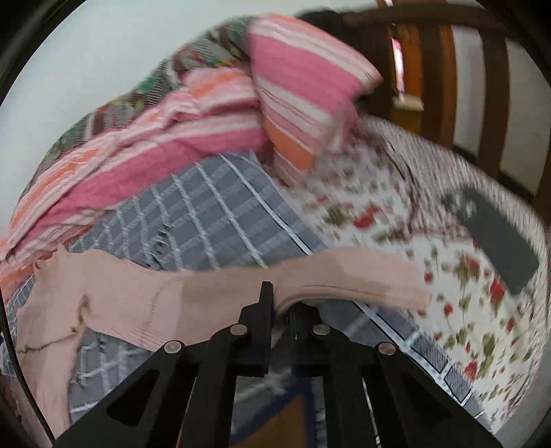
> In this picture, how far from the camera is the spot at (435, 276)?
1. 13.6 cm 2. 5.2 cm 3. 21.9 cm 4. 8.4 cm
1
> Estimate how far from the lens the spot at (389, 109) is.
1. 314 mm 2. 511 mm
1
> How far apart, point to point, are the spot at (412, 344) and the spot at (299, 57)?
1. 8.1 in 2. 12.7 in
2
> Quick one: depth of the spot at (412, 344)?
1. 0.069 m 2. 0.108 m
2
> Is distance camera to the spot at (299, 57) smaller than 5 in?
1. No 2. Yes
1
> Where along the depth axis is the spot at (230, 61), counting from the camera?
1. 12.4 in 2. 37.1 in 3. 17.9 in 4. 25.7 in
1
